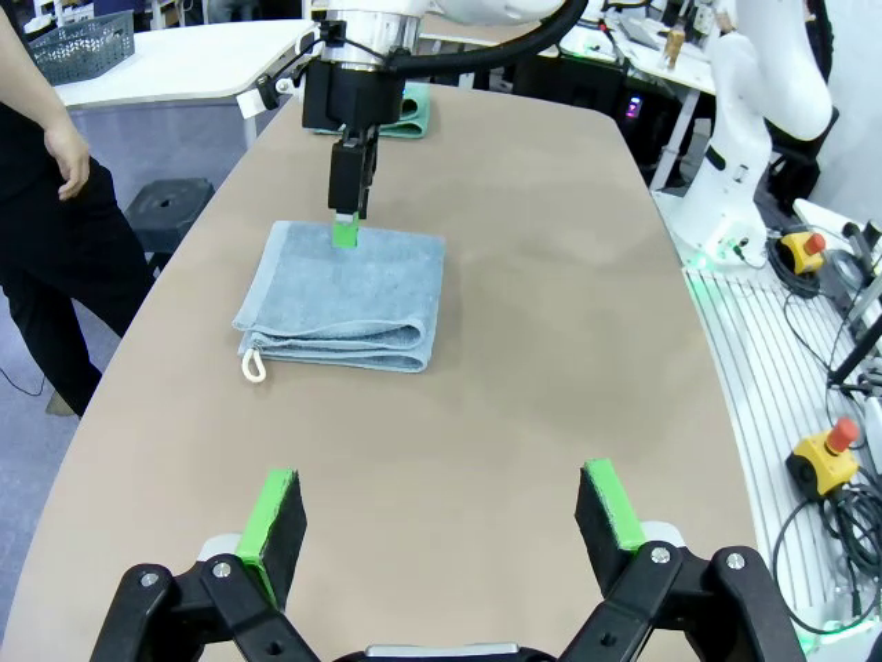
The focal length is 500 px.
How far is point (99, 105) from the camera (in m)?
0.827
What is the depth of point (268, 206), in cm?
57.6
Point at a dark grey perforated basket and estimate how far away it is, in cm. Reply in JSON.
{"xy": [77, 51], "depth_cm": 85.3}
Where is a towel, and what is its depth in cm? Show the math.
Position in the image: (323, 304)
Endpoints: (250, 286), (437, 304)
Apparent span = sqrt((437 - 250)^2 + (304 - 286)^2) = 188 px
Actual span ≈ 18.6 cm
Depth = focal length * actual span / apparent span = 500 * 18.6 / 188 = 49.5 cm
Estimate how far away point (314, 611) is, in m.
0.296
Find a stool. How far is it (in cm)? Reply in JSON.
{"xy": [163, 210], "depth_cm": 130.6}
